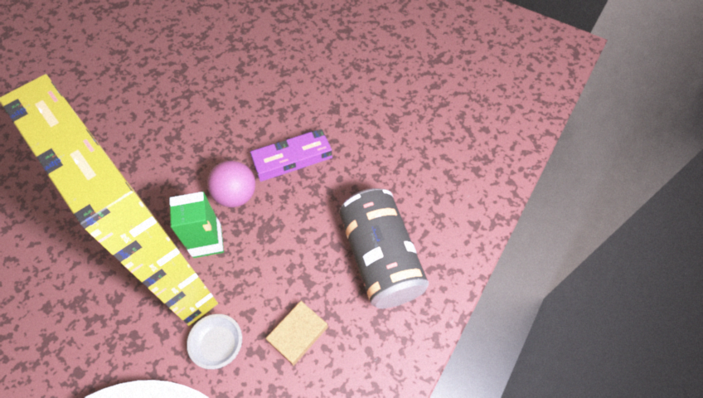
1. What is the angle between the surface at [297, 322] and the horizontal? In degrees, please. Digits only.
0
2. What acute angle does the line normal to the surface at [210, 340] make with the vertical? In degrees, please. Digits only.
0
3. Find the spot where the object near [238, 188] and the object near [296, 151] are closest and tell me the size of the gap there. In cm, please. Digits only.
0.8
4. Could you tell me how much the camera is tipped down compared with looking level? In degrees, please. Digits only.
61
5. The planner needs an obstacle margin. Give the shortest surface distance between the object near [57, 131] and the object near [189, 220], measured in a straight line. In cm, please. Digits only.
0.8
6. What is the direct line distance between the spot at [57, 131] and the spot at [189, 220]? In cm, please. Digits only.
17.6
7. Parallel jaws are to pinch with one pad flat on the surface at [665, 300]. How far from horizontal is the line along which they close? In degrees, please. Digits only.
0
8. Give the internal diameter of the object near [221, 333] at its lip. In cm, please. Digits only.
5.1
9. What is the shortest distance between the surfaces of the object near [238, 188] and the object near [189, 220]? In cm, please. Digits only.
1.7
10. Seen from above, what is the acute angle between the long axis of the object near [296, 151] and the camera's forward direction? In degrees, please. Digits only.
68
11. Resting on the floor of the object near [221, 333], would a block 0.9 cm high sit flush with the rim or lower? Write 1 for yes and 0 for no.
1
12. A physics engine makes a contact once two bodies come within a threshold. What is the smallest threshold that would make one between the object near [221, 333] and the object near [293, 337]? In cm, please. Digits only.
2.5
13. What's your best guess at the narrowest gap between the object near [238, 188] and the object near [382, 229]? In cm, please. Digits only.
11.0
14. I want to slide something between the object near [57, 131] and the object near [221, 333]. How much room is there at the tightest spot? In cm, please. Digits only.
0.9
